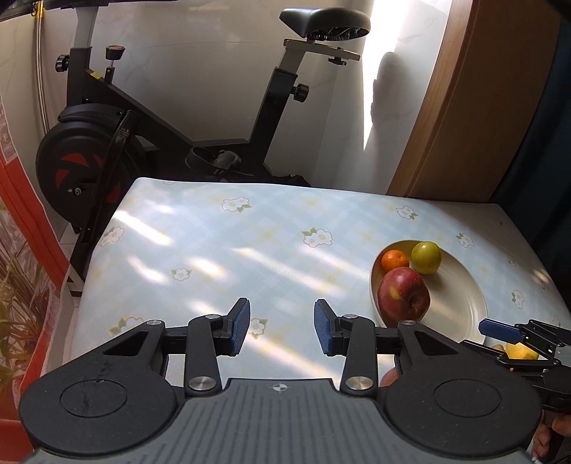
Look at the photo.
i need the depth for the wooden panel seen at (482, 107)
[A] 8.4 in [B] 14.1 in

B

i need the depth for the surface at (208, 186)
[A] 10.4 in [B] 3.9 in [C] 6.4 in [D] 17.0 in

D

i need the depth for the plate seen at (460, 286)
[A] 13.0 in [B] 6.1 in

A

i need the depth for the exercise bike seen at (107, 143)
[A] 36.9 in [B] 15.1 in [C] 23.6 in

C

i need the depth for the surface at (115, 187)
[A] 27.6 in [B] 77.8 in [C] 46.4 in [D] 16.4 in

A

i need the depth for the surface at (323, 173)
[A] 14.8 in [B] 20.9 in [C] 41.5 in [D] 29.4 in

C

